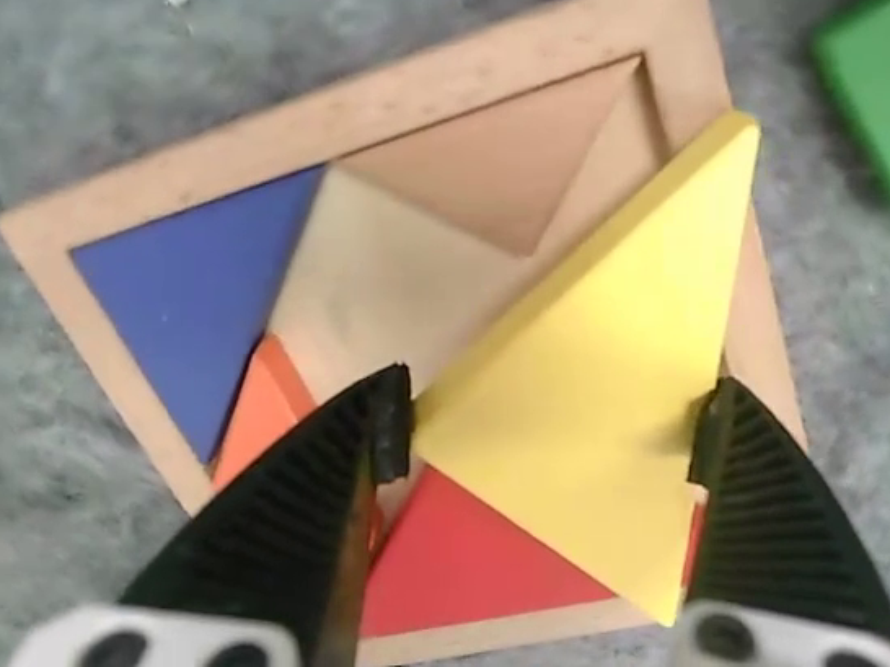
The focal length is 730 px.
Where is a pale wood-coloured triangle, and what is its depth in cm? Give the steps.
Location: (493, 170)
Edges: (488, 108), (536, 245)
Size in pixels = sqrt((536 - 488)**2 + (245 - 108)**2) = 145 px
Physical size ~ 2.5 cm
Depth = focal length * physical size / size in pixels = 730 * 2.5 / 145 = 12.6 cm
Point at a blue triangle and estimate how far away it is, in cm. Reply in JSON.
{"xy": [185, 284], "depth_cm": 13.3}
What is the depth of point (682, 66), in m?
0.11
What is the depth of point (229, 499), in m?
0.09
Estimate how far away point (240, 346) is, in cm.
13.9
